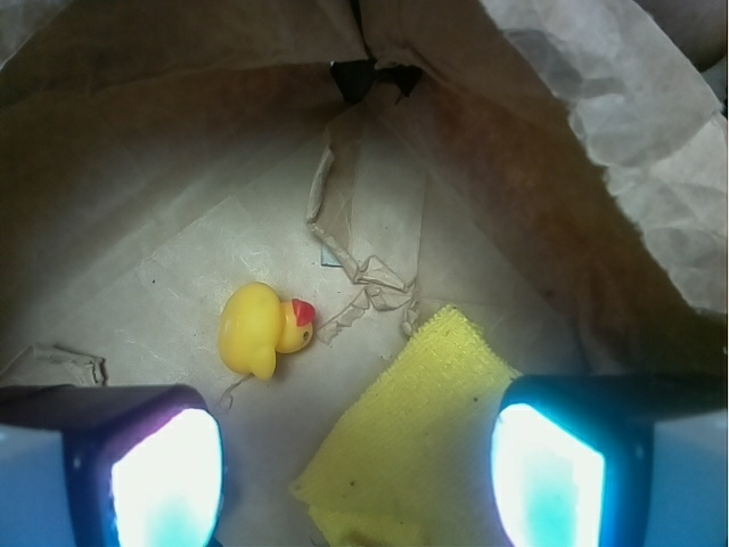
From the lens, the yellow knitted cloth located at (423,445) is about eleven centimetres away.
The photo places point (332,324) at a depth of fifteen centimetres.
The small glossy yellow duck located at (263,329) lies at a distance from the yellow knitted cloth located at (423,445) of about six centimetres.
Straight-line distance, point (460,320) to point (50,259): fifteen centimetres.
